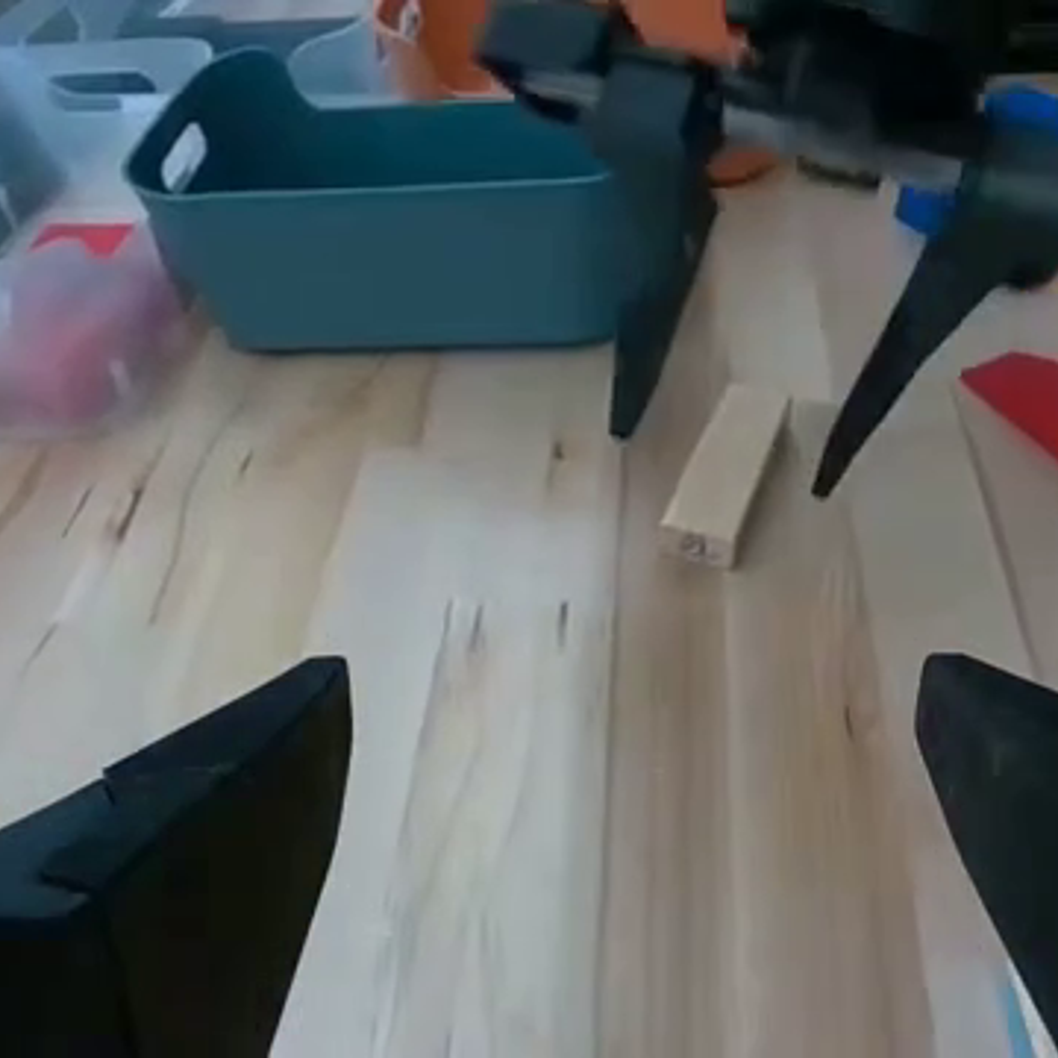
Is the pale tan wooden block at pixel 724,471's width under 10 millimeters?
No

